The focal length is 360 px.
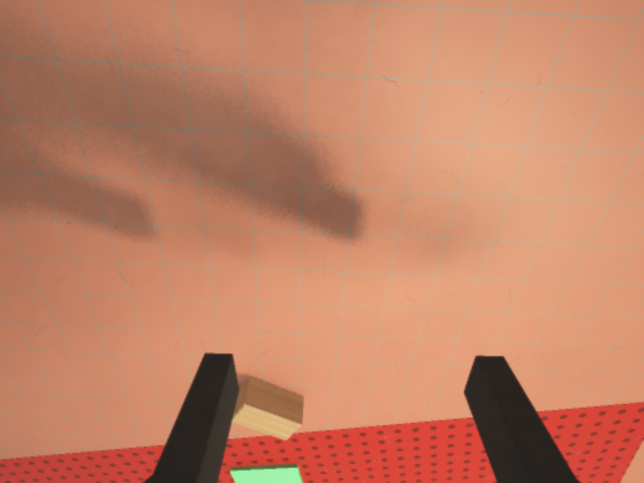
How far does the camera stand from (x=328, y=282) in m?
0.186

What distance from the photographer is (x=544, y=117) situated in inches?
5.57

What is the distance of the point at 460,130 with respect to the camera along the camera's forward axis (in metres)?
0.144

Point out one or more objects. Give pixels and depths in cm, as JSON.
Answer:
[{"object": "block", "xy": [268, 409], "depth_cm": 21.5}]

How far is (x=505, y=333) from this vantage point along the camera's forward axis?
0.205 metres

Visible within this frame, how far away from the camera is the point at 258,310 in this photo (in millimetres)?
197

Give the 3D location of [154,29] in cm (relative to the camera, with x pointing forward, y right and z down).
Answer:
(12.6, -5.8, -7.4)

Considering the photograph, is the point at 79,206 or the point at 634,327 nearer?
the point at 79,206

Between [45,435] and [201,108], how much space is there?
27.7 cm

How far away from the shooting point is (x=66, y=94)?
138mm

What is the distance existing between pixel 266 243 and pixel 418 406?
0.519 feet

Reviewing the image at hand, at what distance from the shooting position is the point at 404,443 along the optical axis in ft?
0.873

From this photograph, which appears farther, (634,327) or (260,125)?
(634,327)

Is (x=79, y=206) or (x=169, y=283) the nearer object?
(x=79, y=206)

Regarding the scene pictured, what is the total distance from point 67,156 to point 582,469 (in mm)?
400

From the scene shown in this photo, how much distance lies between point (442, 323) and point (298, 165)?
11.9 cm

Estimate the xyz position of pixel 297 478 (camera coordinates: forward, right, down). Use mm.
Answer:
(289, -20, 189)

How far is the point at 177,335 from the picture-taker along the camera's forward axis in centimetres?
20.8
